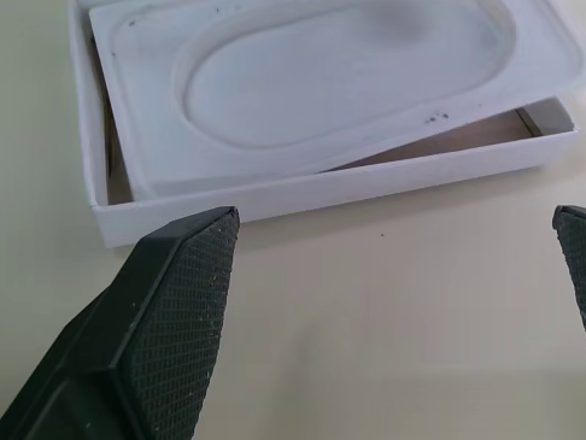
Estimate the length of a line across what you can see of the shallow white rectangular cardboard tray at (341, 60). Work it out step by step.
Actual size ≈ 18.0 cm
Edges: (113, 108), (562, 15)
Size in the image = √((562 - 113)² + (108 - 15)²) = 459 px
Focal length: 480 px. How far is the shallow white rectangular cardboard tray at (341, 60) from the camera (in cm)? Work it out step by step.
Depth = focal length × actual size / size in the image = 480 × 18.0 / 459 = 18.8 cm
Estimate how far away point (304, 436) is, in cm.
12.9
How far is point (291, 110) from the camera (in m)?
0.170
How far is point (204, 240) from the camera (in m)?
0.081
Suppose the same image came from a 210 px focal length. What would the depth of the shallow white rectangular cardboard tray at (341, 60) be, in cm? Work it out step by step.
Depth = focal length × actual size / size in the image = 210 × 18.0 / 459 = 8.2 cm
